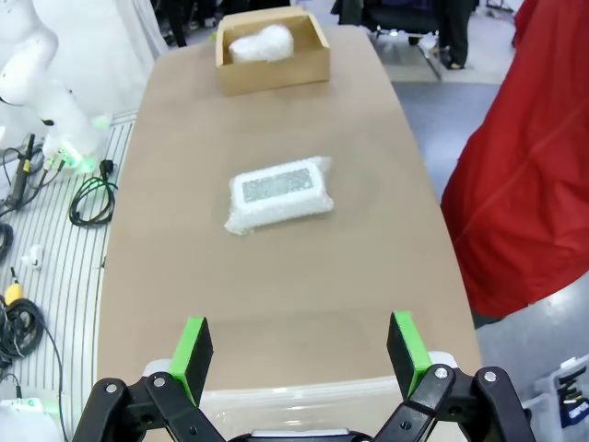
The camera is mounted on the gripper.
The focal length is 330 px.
Along the viewing direction, how far away is pixel 440,188 (centimeters)? Round it.
about 164 centimetres
Is the camera more than 70 centimetres away from pixel 533,375? Answer yes or no.
yes
Which is nearer to the camera, would you say: pixel 88,319 or pixel 395,56?
pixel 88,319
Compute the depth difference, pixel 432,62 minus pixel 401,165. Give it in centimeters. Round it.
about 159 centimetres
If I'm looking through this camera, how far away is pixel 199,199 (centimeters)? Round it.
about 59 centimetres
Work out how far pixel 88,319 is from pixel 395,56. Give it in centimeters. Round it.
about 247 centimetres
